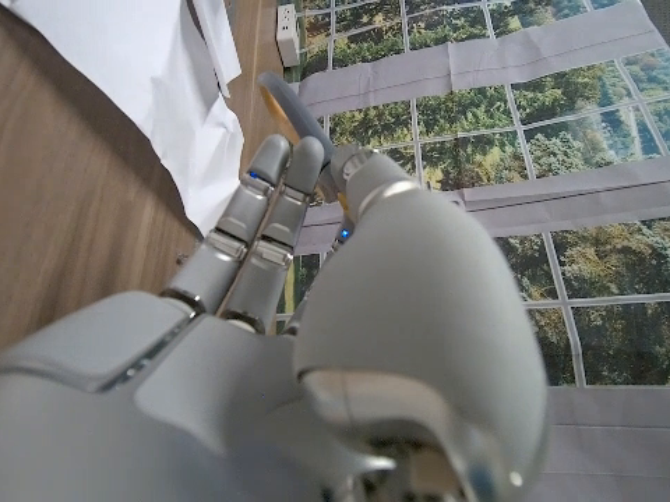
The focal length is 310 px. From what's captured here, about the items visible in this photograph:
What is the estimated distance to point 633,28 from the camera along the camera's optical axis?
0.64 metres

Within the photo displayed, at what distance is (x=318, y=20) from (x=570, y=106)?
2.290 ft

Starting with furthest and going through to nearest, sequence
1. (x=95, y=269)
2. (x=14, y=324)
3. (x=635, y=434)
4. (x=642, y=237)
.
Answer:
(x=642, y=237) > (x=635, y=434) > (x=95, y=269) > (x=14, y=324)

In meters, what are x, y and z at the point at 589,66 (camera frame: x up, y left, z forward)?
(0.340, -0.507, 0.625)

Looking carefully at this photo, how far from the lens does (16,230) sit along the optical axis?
168 mm

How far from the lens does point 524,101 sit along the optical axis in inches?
25.06

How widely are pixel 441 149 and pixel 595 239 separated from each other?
30.0 centimetres

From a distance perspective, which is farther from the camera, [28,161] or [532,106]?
[532,106]

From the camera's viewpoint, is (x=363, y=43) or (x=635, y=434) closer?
(x=635, y=434)

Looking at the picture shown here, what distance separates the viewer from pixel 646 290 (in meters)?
0.46

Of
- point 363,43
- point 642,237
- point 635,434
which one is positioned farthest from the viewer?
point 363,43

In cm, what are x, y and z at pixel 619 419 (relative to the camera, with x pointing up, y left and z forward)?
(-21.9, -39.9, 42.5)

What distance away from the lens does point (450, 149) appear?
631 millimetres

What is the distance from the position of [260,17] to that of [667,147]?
804mm

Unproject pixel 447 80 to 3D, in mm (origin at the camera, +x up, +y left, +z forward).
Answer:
(353, -252, 705)

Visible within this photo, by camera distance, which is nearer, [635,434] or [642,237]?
[635,434]

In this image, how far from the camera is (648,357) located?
0.43 m

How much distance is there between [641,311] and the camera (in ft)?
1.48

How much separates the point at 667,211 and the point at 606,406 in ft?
0.98

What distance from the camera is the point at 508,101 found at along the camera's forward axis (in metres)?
0.65

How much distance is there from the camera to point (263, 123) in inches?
24.80

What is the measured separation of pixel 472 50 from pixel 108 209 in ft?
2.63

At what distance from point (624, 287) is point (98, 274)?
2.146 ft
